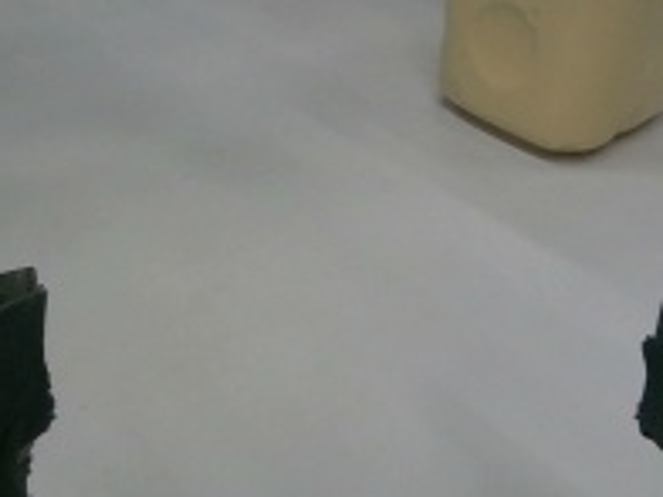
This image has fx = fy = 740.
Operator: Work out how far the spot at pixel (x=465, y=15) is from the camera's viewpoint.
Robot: approximately 11.7 inches
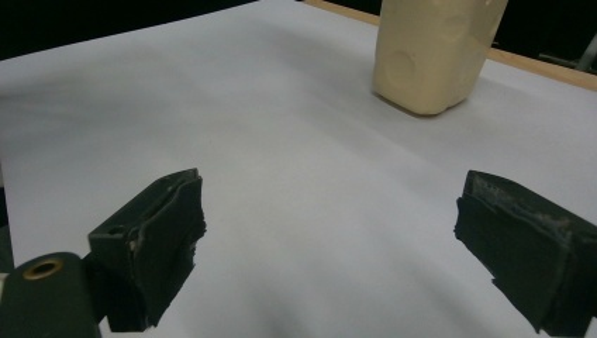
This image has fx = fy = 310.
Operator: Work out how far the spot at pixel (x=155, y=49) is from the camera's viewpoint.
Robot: approximately 17.4 inches
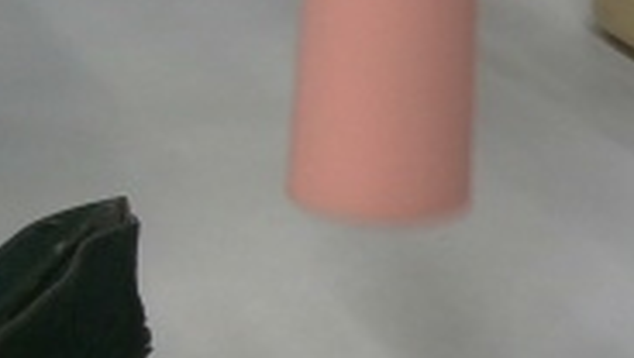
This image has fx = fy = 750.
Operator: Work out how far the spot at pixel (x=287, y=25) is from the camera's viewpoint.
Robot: approximately 12.8 inches
